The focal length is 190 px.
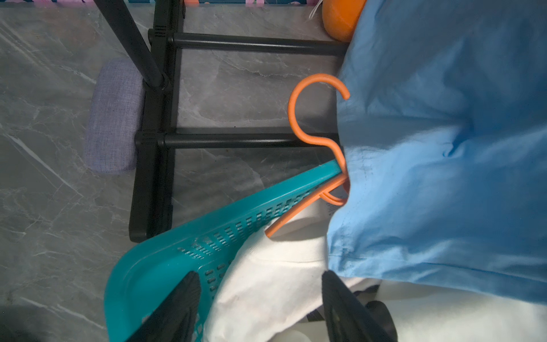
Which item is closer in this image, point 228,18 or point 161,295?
point 161,295

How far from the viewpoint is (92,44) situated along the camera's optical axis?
12.11 inches

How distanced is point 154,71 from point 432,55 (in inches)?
11.96

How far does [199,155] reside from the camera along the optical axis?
277mm

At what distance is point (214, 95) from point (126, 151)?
14.5cm

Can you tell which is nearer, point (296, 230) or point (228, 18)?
point (296, 230)

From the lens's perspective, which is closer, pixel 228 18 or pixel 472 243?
pixel 472 243

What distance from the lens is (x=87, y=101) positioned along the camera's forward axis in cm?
28.1

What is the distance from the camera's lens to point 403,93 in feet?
0.693

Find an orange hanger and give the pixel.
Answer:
[292,114]

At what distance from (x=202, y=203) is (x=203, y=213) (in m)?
0.013

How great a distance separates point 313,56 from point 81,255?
44.1 centimetres

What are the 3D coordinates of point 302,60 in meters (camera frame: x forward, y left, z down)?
(0.341, -0.068, -0.188)

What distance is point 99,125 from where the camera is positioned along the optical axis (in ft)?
0.777

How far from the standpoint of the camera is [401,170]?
0.178 meters

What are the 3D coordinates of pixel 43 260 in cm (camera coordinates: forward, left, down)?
(22.4, 26.0, 9.7)

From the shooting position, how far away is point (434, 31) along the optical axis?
19.7cm

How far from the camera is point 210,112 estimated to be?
0.296 metres
